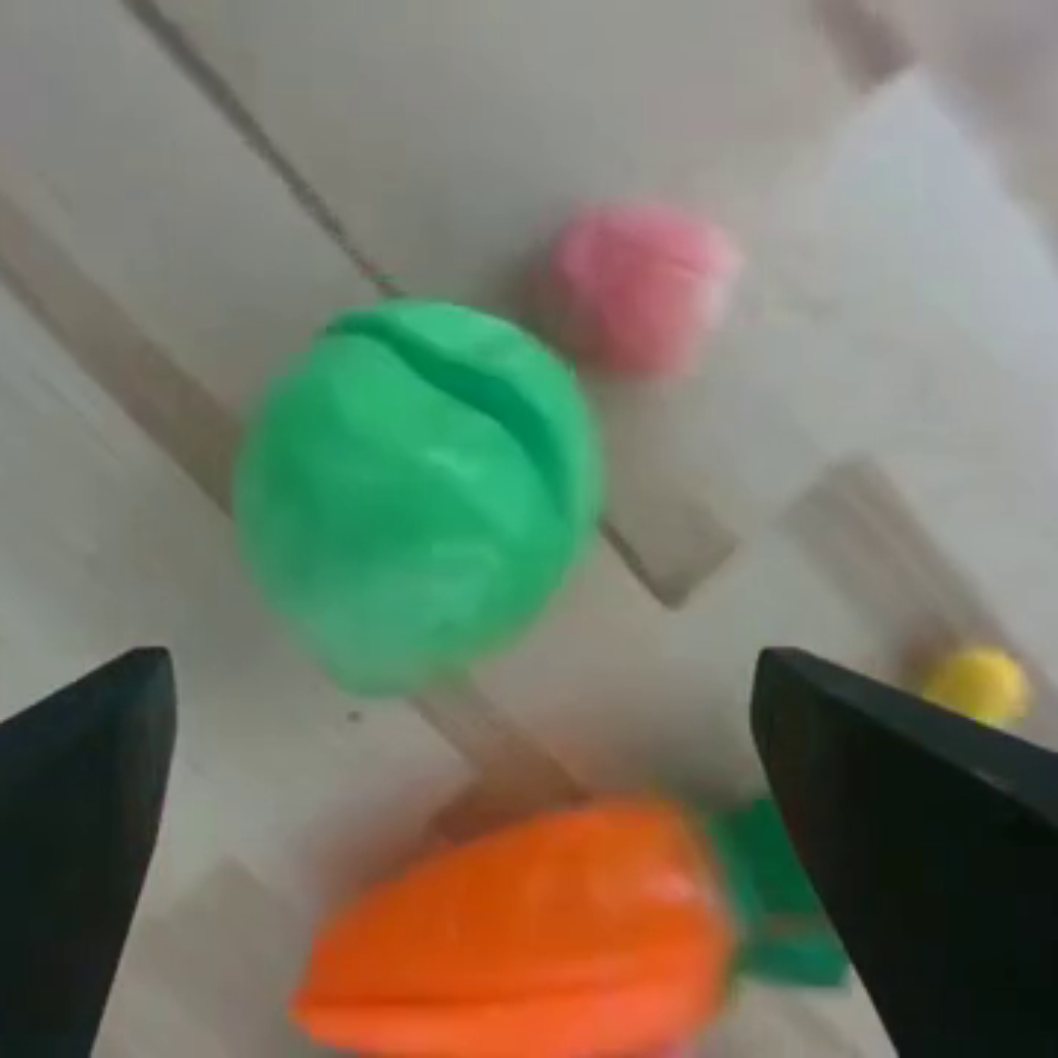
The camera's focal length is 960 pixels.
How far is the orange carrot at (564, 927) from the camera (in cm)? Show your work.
Physical size ≈ 6.4 cm
Edge pixels: (324, 927), (730, 927)
Apparent size = 730 − 324 = 406 px
Depth = focal length × physical size ÷ apparent size = 960 × 6.4 ÷ 406 = 15.1 cm
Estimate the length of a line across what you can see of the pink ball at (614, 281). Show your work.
Physical size ≈ 3.0 cm
Edge pixels: (544, 254), (717, 321)
Apparent size = √((717 − 544)² + (321 − 254)²) = 186 px
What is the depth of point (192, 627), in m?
0.159
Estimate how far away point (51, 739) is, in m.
0.079
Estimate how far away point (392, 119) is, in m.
0.145
